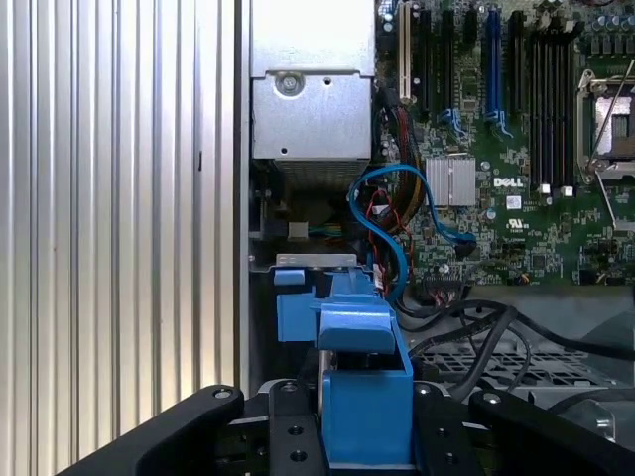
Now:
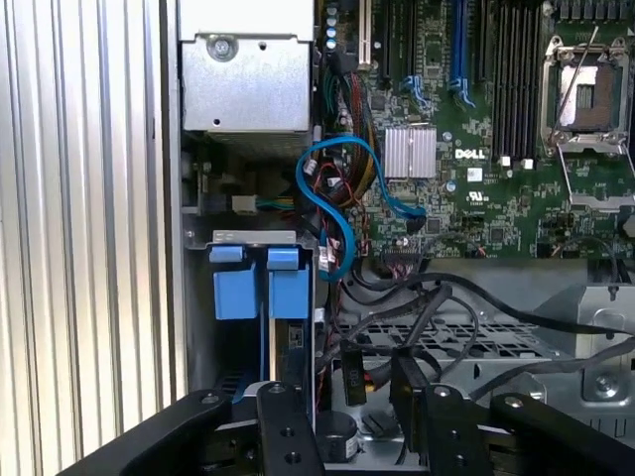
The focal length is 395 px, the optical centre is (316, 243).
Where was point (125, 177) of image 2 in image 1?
[173, 206]
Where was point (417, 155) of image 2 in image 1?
[457, 183]
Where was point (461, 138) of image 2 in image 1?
[499, 167]
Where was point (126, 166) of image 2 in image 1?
[174, 196]
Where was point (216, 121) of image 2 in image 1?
[284, 150]
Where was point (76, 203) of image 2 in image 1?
[126, 232]
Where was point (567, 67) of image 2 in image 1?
[600, 99]
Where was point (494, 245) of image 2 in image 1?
[536, 272]
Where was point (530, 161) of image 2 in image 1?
[570, 188]
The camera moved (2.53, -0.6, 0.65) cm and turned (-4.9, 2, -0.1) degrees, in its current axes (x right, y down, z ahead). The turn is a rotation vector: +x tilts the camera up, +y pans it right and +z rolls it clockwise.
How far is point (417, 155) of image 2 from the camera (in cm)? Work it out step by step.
Match in image 1: (457, 183)
Lens distortion: small
Without the rotation = (457, 183) rotated by (4.9, -2, 0.1) degrees = (444, 149)
Parallax in x = 444 − 417 = 27 px
Pixels from centre = 444 − 316 = 128 px
Depth = (focal length × move right − pixels from centre × move ahead) ÷ parallax = (395 × 2.53 − 128 × 0.65) ÷ 27 = (999.35 − 83.2) ÷ 27 = 916.15 ÷ 27 = 33.9 cm
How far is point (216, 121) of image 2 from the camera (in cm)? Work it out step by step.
Match in image 1: (284, 150)
Lens distortion: small
Without the rotation = (284, 150) rotated by (4.9, -2, 0.1) degrees = (269, 113)
Parallax in x = 269 − 216 = 53 px
Pixels from centre = 269 − 316 = -47 px
Depth = (focal length × move right − pixels from centre × move ahead) ÷ parallax = (395 × 2.53 − (-47) × 0.65) ÷ 53 = (999.35 − (-30.55)) ÷ 53 = 1029.9 ÷ 53 = 19.4 cm
